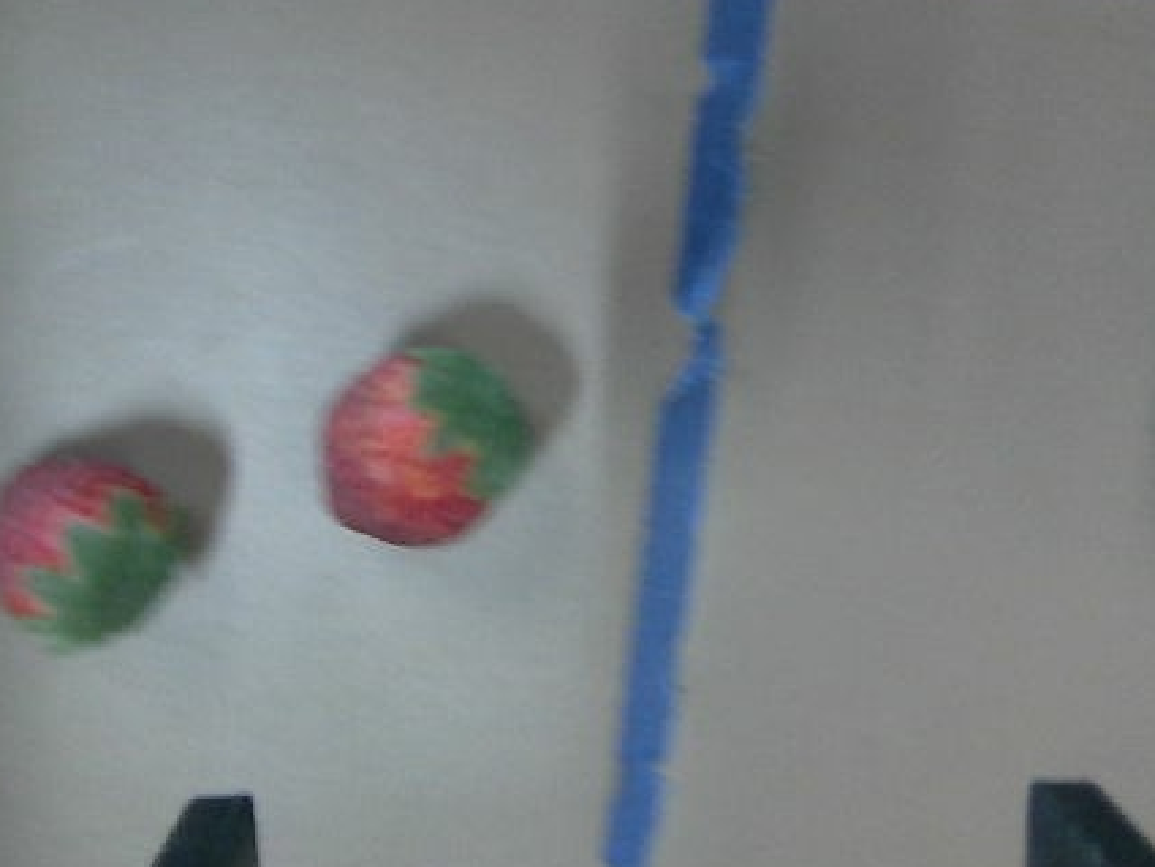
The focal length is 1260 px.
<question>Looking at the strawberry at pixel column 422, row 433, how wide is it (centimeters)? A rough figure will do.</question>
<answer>3</answer>
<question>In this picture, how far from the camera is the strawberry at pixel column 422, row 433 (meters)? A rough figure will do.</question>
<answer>0.19</answer>
